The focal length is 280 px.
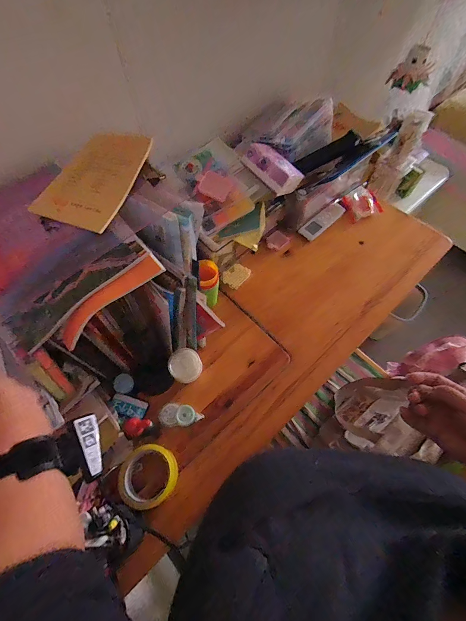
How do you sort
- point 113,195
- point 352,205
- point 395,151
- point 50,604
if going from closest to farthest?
1. point 50,604
2. point 113,195
3. point 352,205
4. point 395,151

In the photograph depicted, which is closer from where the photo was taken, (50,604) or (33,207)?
(50,604)

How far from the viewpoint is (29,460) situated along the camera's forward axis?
32.5 cm

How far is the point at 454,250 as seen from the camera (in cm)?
177.3

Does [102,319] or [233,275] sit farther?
[233,275]

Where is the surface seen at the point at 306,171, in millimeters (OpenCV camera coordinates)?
(202, -383, 777)

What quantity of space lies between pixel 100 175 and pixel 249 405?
51.4cm

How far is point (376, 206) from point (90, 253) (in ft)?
2.72

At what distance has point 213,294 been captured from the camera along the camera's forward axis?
0.69 meters

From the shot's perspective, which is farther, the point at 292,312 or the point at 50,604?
the point at 292,312

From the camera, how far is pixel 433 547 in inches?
5.82

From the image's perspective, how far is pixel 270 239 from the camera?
2.695ft

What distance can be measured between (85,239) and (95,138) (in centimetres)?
22.1

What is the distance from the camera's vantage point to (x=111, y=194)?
426mm

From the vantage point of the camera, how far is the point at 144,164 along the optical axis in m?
0.45

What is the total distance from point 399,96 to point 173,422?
1.38 metres

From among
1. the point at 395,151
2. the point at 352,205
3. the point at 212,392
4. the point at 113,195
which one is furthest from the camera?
the point at 395,151

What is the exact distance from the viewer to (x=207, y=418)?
590 mm

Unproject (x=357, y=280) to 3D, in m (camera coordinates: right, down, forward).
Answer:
(0.366, -0.087, 0.831)

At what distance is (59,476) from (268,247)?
691 mm

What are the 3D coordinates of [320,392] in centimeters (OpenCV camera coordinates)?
(27.8, 26.0, 89.4)

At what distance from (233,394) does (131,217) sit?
0.41m

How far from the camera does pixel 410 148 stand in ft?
3.47
